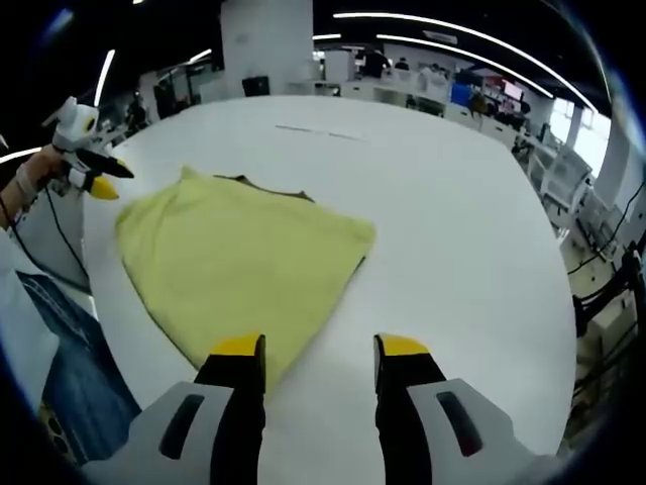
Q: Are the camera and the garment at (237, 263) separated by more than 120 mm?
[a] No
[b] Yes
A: b
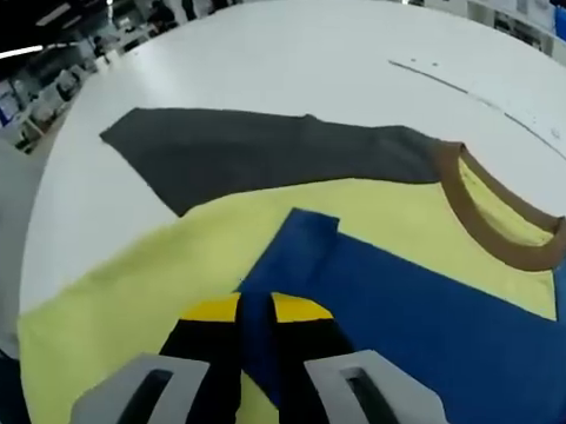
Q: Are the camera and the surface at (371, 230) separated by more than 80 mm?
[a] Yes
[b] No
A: a
